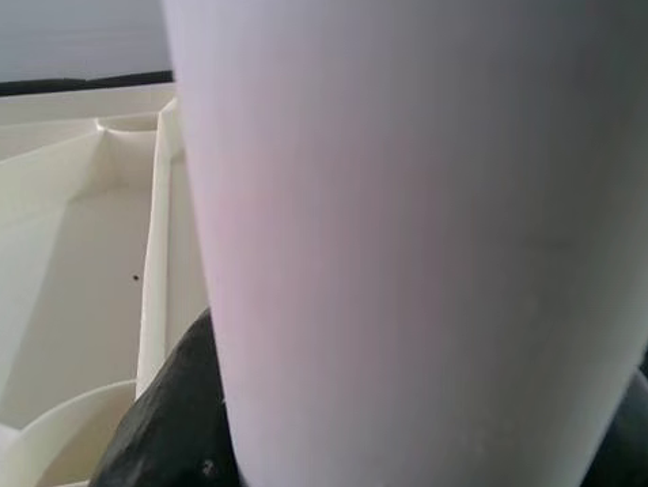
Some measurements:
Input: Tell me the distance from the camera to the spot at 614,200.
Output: 4.7 cm
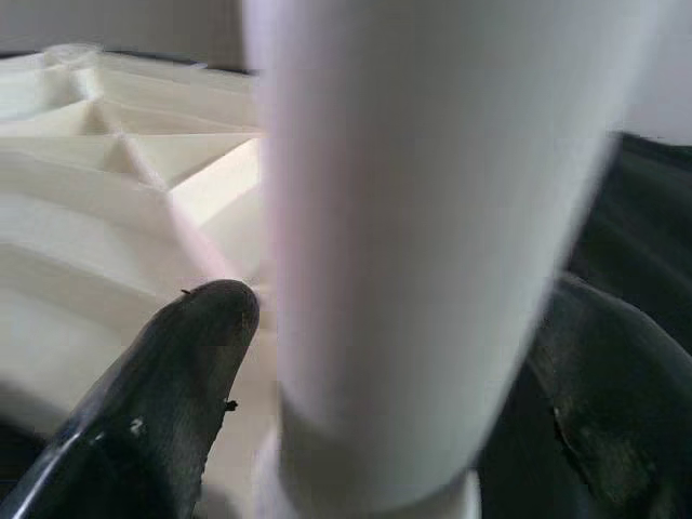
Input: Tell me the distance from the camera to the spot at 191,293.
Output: 8.6 cm
